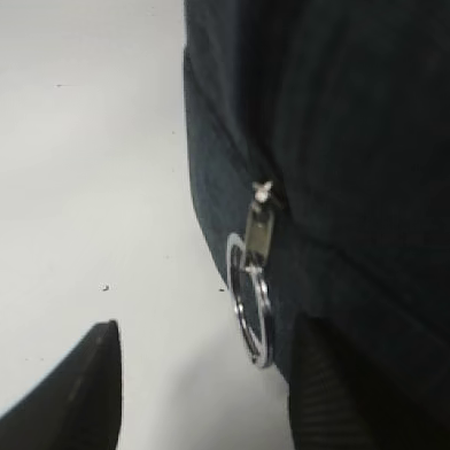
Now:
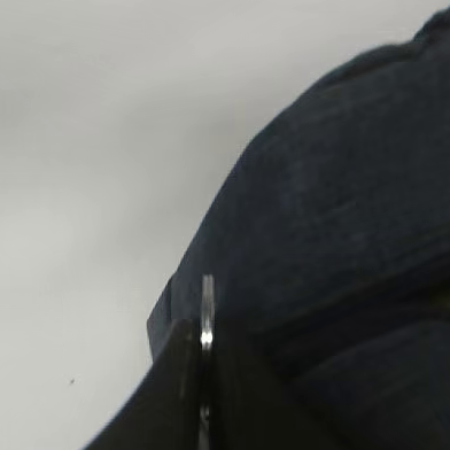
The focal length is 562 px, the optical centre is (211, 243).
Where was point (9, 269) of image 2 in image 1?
[4, 169]
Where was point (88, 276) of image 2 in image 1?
[108, 165]
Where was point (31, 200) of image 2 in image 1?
[25, 87]
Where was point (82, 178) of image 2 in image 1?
[88, 55]
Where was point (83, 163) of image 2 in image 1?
[88, 38]
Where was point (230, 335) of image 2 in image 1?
on the gripper
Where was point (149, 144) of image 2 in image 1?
[171, 6]
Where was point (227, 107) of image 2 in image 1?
out of view
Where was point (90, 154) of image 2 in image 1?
[95, 27]
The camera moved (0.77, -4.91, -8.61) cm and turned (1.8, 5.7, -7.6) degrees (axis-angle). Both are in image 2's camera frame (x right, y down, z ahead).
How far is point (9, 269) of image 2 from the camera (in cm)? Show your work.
Same point in image 1: (4, 169)
Lens distortion: small
With the camera's turn undone = (4, 169) rotated by (-1.8, -5.7, 7.6) degrees = (-50, 153)
Parallax in y = 153 - 269 = -116 px
Pixels from centre = 153 - 243 = -90 px
Depth = (focal length · move down - pixels from centre · move ahead) / parallax = (562 · (-4.91) - (-90) · (-8.61)) / (-116) = (-2759.42 - 774.9) / (-116) = -3534.32 / (-116) = 30.5 cm
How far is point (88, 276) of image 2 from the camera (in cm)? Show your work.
Same point in image 1: (108, 165)
Lens distortion: small
With the camera's turn undone = (108, 165) rotated by (-1.8, -5.7, 7.6) degrees = (60, 164)
Parallax in y = 164 - 276 = -112 px
Pixels from centre = 164 - 243 = -79 px
Depth = (focal length · move down - pixels from centre · move ahead) / parallax = (562 · (-4.91) - (-79) · (-8.61)) / (-112) = (-2759.42 - 680.19) / (-112) = -3439.61 / (-112) = 30.7 cm
